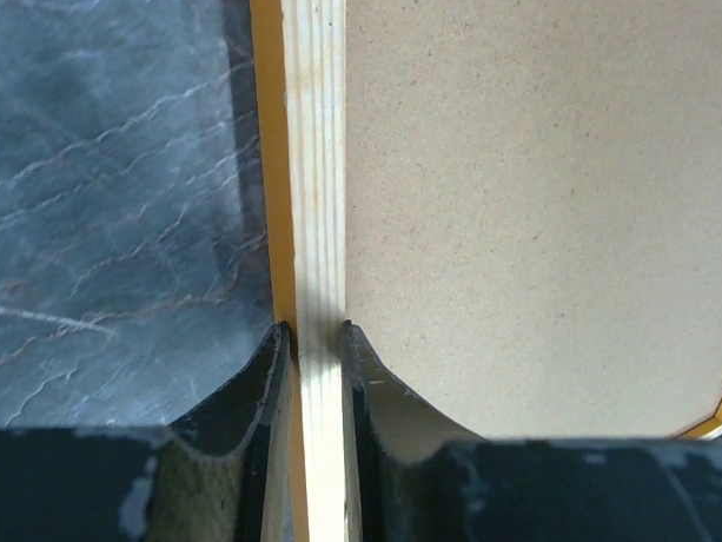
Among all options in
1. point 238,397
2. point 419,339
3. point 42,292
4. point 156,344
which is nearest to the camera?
point 238,397

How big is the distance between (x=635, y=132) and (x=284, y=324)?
15.7 cm

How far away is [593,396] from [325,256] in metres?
0.209

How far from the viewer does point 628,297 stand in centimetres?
25.6

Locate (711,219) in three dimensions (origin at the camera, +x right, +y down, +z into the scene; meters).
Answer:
(0.174, -0.026, 0.266)

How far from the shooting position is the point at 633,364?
290 millimetres

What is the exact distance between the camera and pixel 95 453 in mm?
32

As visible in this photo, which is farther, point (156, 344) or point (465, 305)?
point (465, 305)

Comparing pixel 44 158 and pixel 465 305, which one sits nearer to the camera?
pixel 44 158

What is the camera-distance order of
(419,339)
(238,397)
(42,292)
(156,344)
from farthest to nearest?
(419,339), (156,344), (42,292), (238,397)

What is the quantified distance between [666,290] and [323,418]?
20.4cm

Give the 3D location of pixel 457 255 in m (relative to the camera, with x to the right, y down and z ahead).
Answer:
(0.033, -0.005, 0.178)

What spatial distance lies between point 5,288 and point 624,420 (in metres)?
0.326

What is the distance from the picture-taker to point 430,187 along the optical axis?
15.9 cm

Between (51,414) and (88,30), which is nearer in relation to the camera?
(88,30)

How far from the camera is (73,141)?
0.348ft

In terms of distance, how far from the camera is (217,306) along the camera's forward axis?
0.470 feet

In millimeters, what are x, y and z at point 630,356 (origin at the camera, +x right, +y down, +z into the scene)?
(144, 46, 283)

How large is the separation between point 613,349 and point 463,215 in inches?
5.86

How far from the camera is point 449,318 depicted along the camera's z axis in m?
0.190

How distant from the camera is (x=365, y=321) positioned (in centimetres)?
16.6

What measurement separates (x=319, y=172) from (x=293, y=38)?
1.25 inches

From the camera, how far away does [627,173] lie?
0.213 meters
